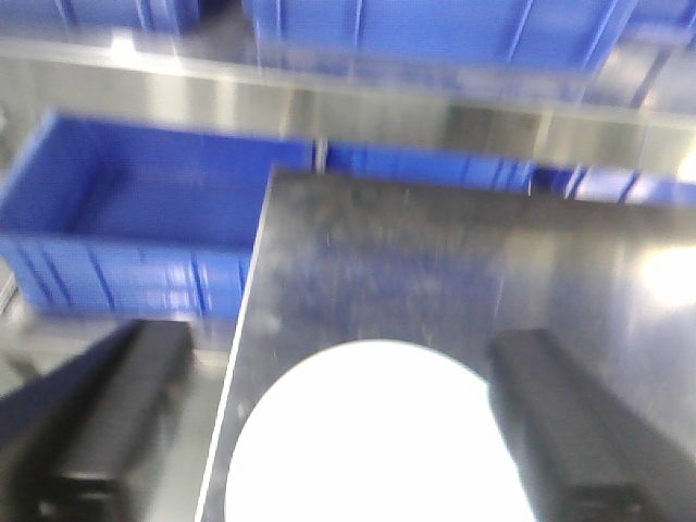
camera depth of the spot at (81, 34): 43.8cm
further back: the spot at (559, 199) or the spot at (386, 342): The spot at (559, 199)
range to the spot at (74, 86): 43.8cm
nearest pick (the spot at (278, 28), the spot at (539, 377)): The spot at (539, 377)
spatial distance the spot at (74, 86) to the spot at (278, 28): 17.0cm
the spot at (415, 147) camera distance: 46.2cm
